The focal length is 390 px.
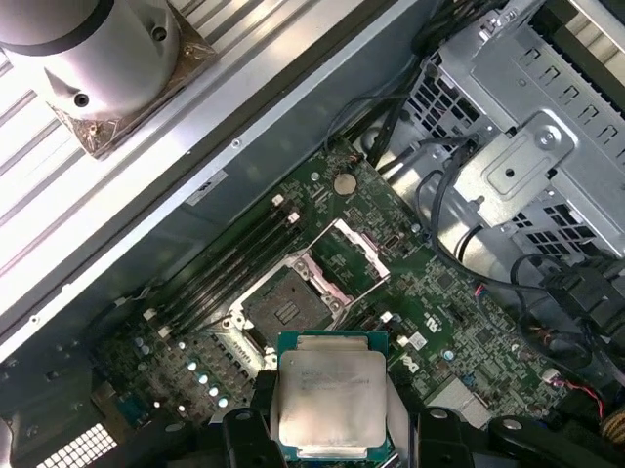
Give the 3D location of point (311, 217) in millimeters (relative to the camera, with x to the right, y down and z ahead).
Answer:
(1, -18, 347)

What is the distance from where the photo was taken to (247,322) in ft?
1.115

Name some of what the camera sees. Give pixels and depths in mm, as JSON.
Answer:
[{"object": "cpu cover", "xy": [369, 255], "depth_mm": 299}]

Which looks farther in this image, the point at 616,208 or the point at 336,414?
the point at 616,208

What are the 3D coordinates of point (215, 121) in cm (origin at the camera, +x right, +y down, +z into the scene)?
(-9.3, -11.6, 38.1)

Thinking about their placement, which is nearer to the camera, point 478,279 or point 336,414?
point 336,414

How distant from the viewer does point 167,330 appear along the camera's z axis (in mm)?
323

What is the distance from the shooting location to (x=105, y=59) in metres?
0.311

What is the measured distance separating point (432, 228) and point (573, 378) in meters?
0.184

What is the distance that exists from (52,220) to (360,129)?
0.316 meters

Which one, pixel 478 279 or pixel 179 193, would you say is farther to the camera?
pixel 478 279

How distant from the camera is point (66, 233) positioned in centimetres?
38.0

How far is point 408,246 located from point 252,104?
200 millimetres

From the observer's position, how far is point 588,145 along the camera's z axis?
0.265 meters

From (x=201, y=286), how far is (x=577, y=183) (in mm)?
302

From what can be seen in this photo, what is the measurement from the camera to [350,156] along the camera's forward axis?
0.346m

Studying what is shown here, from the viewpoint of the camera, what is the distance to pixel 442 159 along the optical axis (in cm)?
36.0

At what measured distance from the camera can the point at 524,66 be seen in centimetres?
26.9
